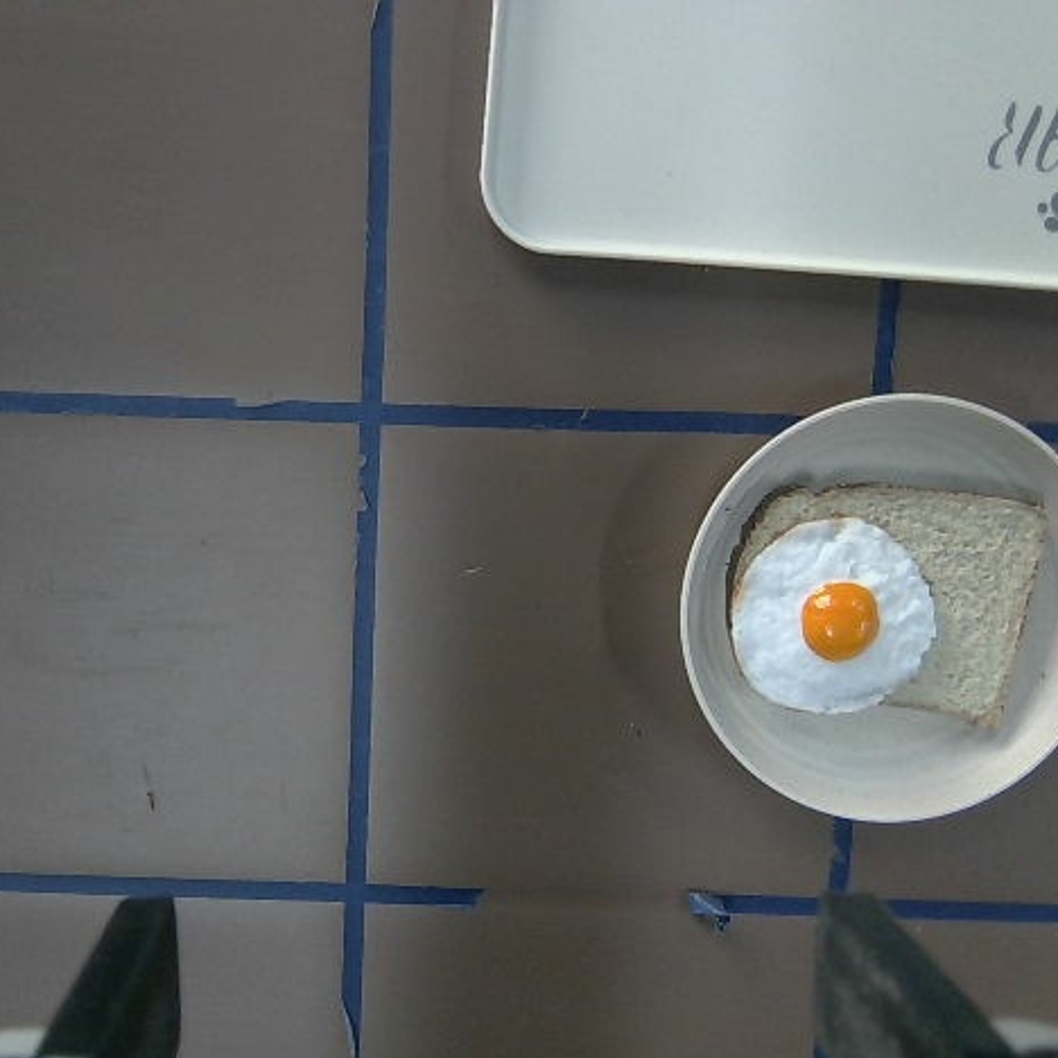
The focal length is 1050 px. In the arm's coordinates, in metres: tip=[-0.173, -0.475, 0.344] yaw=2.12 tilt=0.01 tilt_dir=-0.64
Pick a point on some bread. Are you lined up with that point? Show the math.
Bread: at (975, 543)
Where the gripper would land: (439, 585)
Error right in the picture ≈ 0.248 m
Error up in the picture ≈ 0.020 m
Picture right, in the arm's axes = (cos(yaw), sin(yaw)) = (cos(2.12), sin(2.12)) = (-0.522, 0.853)
Picture up, in the arm's axes = (-sin(yaw), cos(yaw)) = (-0.853, -0.522)
Move = error right · picture right + error up · picture up = 0.248 · (-0.522, 0.853) + 0.020 · (-0.853, -0.522) = (-0.147, 0.201) m
Goal = tip + move = (-0.173, -0.475) + (-0.147, 0.201) = (-0.320, -0.274) m
Length of the move = √((-0.147)² + 0.201²) = 0.249 m
Lined up (within 0.02 m)? 0.249 ≥ 0.02, so no
